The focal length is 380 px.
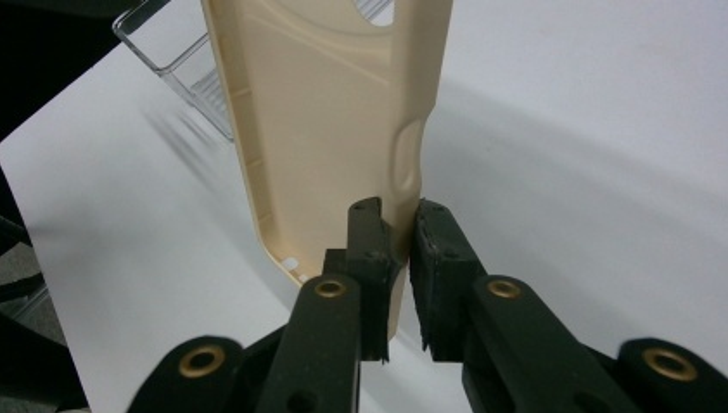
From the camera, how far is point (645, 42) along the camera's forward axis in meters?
0.213

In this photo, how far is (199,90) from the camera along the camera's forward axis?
0.830 ft

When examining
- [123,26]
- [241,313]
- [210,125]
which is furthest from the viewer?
[210,125]

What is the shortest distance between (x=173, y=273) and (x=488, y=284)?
225 millimetres

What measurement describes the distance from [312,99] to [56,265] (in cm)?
29.5

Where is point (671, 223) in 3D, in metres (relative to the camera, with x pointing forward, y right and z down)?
(0.167, 0.138, 0.008)

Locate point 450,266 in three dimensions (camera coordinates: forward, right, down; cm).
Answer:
(7.1, 1.6, 1.2)

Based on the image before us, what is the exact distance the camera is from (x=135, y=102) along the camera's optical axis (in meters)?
0.345

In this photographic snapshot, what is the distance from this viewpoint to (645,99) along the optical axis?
7.76 inches

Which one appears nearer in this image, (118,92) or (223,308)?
(223,308)

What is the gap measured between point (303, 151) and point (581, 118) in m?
0.168

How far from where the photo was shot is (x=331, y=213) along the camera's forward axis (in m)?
0.124

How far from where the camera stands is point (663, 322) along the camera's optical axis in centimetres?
15.1

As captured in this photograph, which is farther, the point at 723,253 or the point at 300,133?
the point at 723,253

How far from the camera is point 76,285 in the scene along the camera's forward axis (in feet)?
0.861

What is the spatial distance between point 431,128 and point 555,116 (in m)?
0.069

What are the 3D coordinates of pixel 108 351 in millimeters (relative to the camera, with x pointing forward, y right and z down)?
(228, -157, 89)

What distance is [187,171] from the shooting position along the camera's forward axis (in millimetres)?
281

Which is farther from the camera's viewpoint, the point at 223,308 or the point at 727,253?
the point at 223,308

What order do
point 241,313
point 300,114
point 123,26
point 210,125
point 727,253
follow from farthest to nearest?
point 210,125 → point 123,26 → point 241,313 → point 727,253 → point 300,114

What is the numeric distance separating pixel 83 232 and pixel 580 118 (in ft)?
1.145

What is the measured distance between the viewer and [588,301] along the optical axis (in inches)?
6.41

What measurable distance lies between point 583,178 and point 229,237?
0.676 feet
